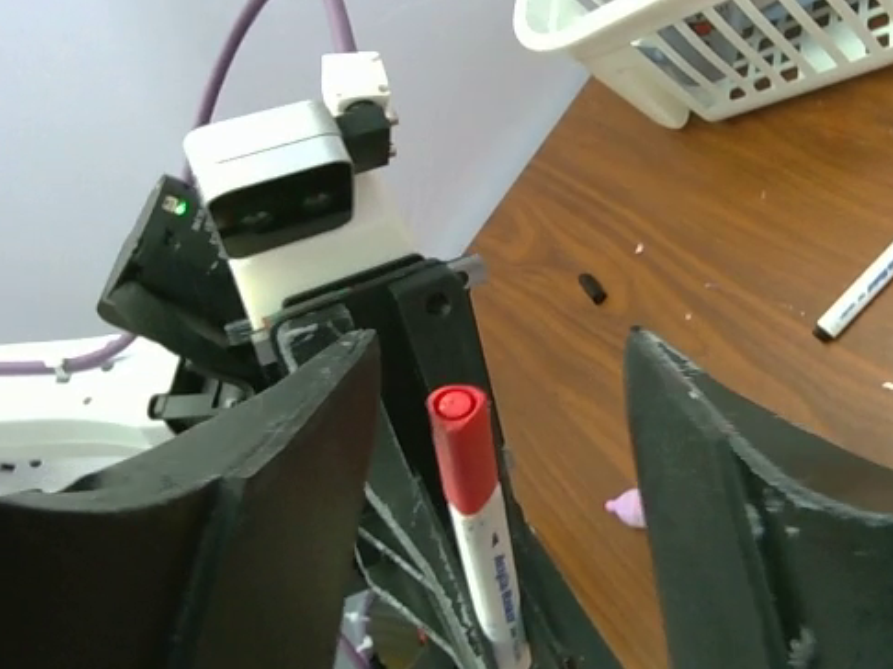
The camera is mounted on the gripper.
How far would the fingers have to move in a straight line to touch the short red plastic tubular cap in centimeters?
~1.6 cm.
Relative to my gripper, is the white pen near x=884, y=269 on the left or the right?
Right.
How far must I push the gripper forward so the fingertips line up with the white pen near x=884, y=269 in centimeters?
~18.2 cm.
